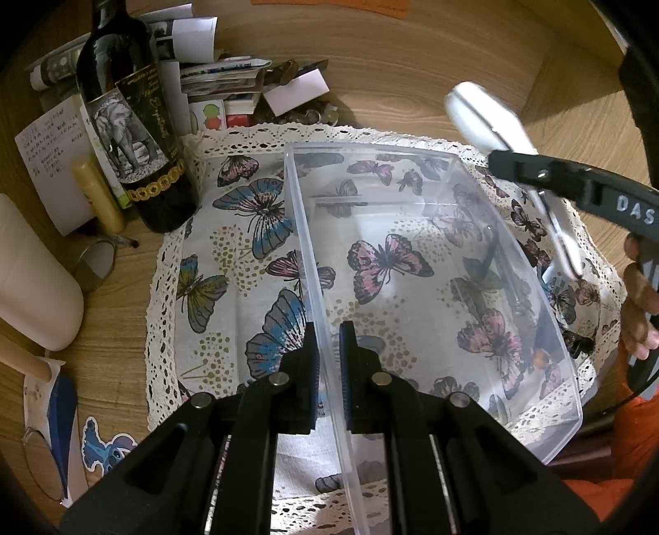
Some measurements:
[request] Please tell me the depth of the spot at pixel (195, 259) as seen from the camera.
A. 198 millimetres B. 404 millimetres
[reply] A. 198 millimetres
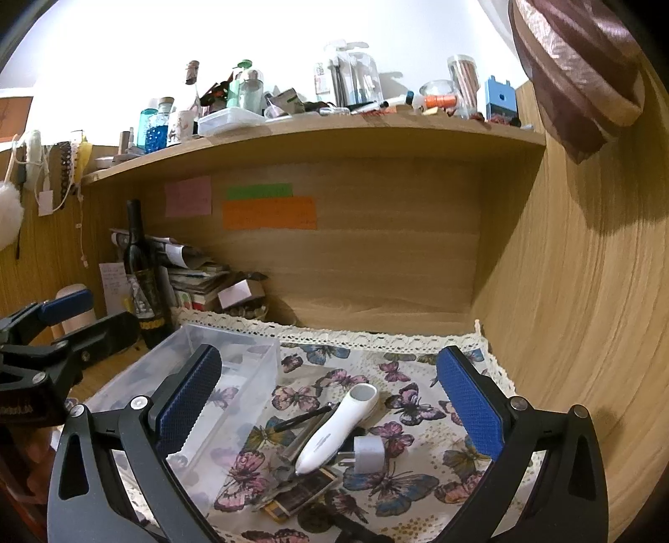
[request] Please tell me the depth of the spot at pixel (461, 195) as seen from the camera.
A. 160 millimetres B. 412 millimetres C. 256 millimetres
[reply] B. 412 millimetres
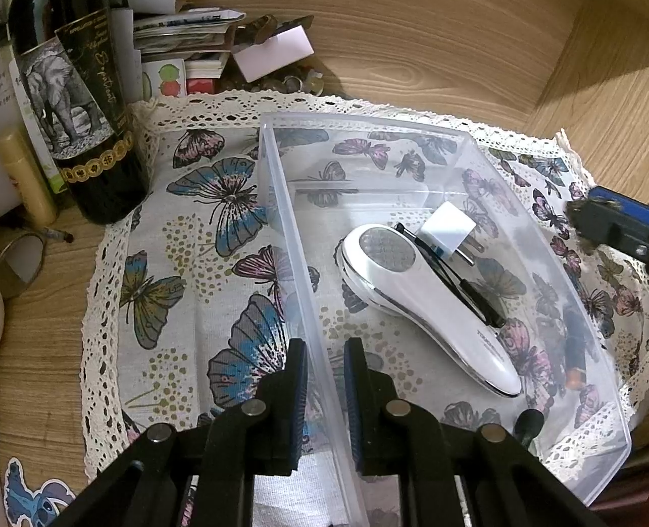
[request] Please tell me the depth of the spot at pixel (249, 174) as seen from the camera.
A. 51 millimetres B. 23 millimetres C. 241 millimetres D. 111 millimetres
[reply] C. 241 millimetres
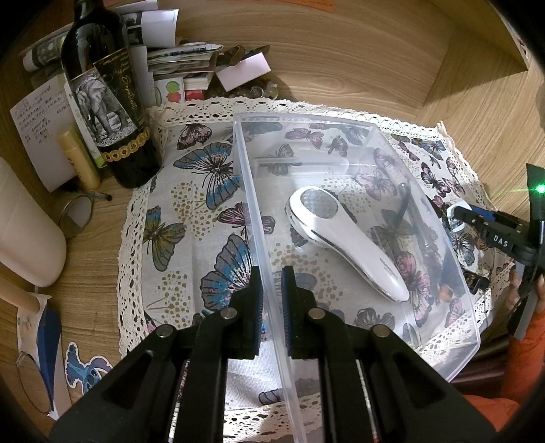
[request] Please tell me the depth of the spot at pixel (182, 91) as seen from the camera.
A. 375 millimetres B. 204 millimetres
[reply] B. 204 millimetres
